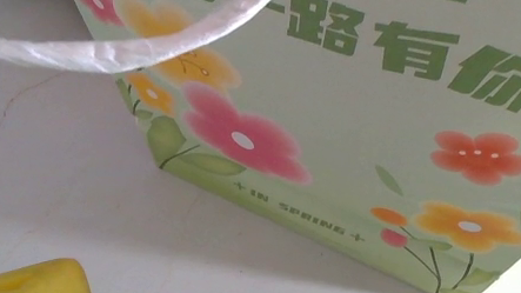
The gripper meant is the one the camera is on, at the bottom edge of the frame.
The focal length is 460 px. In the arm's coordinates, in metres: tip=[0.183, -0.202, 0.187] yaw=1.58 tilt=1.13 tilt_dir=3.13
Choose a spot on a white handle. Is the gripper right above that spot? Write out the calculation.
White handle: pixel (121, 57)
Where the gripper would land: below the picture
Error right in the picture ≈ -0.028 m
Error up in the picture ≈ 0.013 m
Picture right, in the arm's axes = (cos(yaw), sin(yaw)) = (cos(1.58), sin(1.58)) = (-0.009, 1.000)
Picture up, in the arm's axes = (-sin(yaw), cos(yaw)) = (-1.000, -0.009)
Move = error right · picture right + error up · picture up = -0.028 · (-0.009, 1.000) + 0.013 · (-1.000, -0.009) = (-0.013, -0.028) m
New position = tip + move = (0.183, -0.202) + (-0.013, -0.028) = (0.170, -0.230) m
Length of the move = √((-0.013)² + (-0.028)²) = 0.031 m
Lined up (within 0.02 m)? 0.031 ≥ 0.02, so no
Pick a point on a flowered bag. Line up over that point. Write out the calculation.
Flowered bag: pixel (469, 60)
Where the gripper would land: below the picture
Error right in the picture ≈ 0.039 m
Error up in the picture ≈ 0.052 m
Picture right, in the arm's axes = (cos(yaw), sin(yaw)) = (cos(1.58), sin(1.58)) = (-0.009, 1.000)
Picture up, in the arm's axes = (-sin(yaw), cos(yaw)) = (-1.000, -0.009)
Move = error right · picture right + error up · picture up = 0.039 · (-0.009, 1.000) + 0.052 · (-1.000, -0.009) = (-0.052, 0.039) m
New position = tip + move = (0.183, -0.202) + (-0.052, 0.039) = (0.131, -0.163) m
Length of the move = √((-0.052)² + 0.039²) = 0.065 m
Lined up before the move (within 0.02 m)? 0.065 ≥ 0.02, so no
